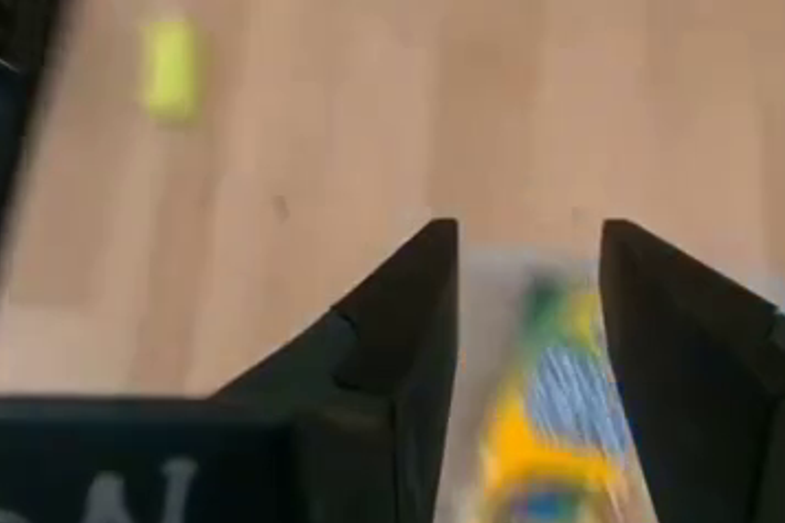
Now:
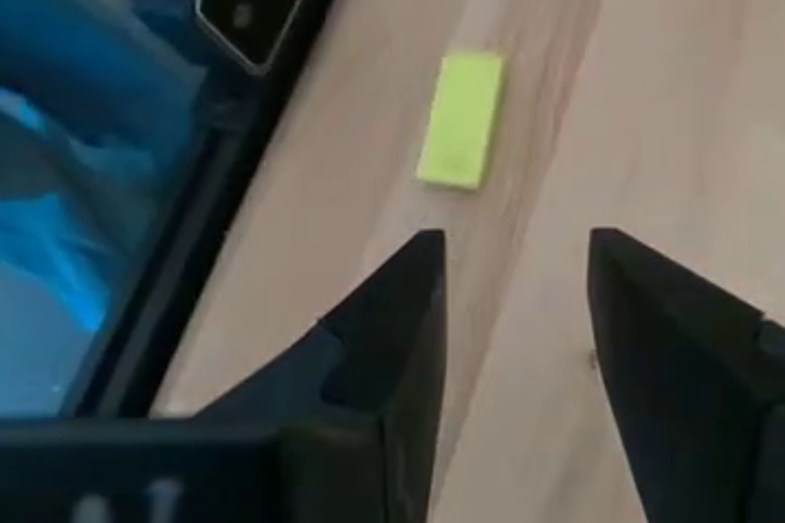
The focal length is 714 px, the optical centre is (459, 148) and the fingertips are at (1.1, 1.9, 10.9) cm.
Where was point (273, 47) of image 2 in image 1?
[25, 50]
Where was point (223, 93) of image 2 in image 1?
out of view
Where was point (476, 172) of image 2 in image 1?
[188, 108]
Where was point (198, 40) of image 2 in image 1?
out of view
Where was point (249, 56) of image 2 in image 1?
[4, 59]
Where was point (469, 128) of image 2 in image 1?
[178, 79]
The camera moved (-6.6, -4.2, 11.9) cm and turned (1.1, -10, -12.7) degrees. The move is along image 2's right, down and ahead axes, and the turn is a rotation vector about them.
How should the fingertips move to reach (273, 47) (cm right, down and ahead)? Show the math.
In image 1: (25, 50)
Lens distortion: too large to triangulate
Estimated depth: about 24.3 cm
Right of the camera = (x - centre x) * depth / focal length = (273 - 459) * 24.3 / 714 = -6.3 cm
Down from the camera = (y - centre y) * depth / focal length = (47 - 148) * 24.3 / 714 = -3.4 cm
From the fingertips = (right, down, depth) - fingertips = (-6.3, -3.4, 24.3) - (1.1, 1.9, 10.9) = (-7.4, -5.3, 13.4) cm
Between the fingers? no
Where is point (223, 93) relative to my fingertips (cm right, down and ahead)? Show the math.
In image 1: out of view, so can't triangulate
Estimated depth: about 24.8 cm
Right of the camera = (x - centre x) * depth / focal length = (223 - 459) * 24.8 / 714 = -8.2 cm
Down from the camera = (y - centre y) * depth / focal length = (93 - 148) * 24.8 / 714 = -1.9 cm
From the fingertips = (right, down, depth) - fingertips = (-8.2, -1.9, 24.8) - (1.1, 1.9, 10.9) = (-9.3, -3.8, 13.9) cm
Between the fingers? no
